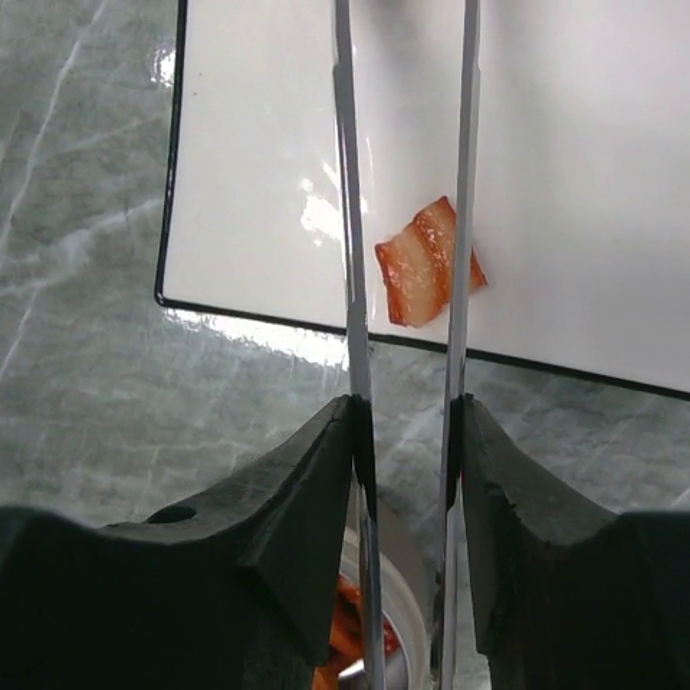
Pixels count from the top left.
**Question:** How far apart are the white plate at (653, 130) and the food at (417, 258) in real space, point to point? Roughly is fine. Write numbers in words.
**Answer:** Three inches.

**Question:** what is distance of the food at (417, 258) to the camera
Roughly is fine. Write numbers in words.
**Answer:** Seven inches.

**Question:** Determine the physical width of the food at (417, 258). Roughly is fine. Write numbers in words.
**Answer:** One inch.

